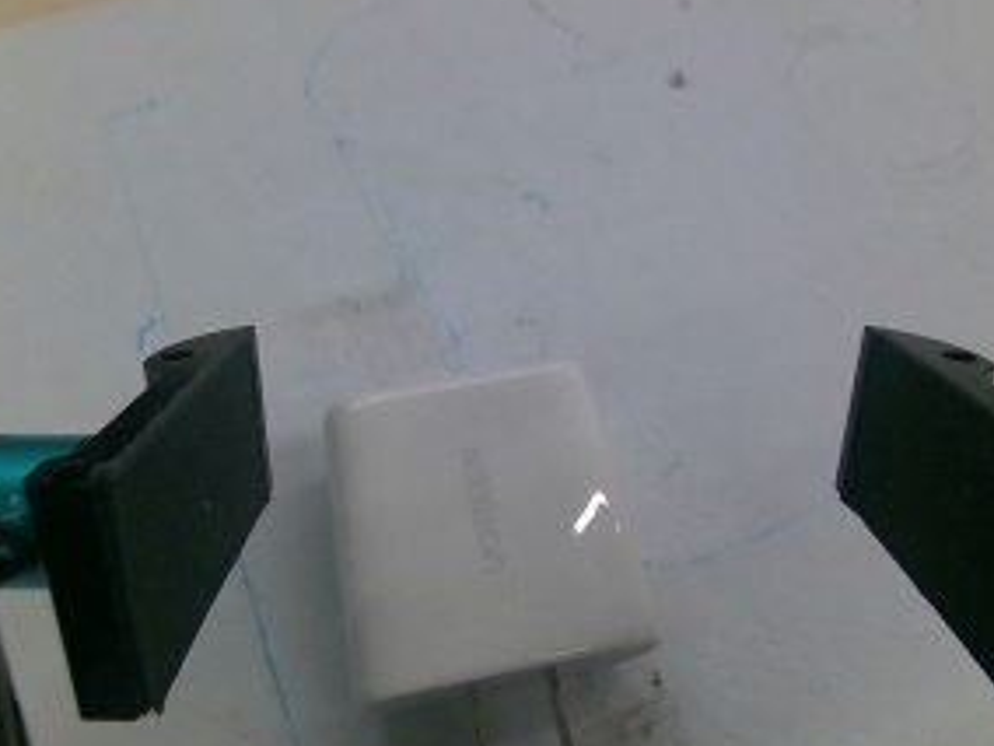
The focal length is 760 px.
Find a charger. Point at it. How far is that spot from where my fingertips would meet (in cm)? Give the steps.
Where the fingertips would meet: at (551, 414), depth ≈ 11.4 cm
Charger: at (488, 565), depth ≈ 11.5 cm
Ahead = object depth - fingertip depth = 11.5 - 11.4 = 0.1 cm
Right of the fingertips ≈ -0.9 cm
Down from the fingertips ≈ 2.3 cm
Distance = sqrt(ahead^2 + right^2 + down^2) = sqrt(0.1^2 + (-0.9)^2 + 2.3^2) = 2.5 cm
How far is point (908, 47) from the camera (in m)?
0.212
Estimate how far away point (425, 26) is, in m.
0.212
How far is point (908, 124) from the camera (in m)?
0.198
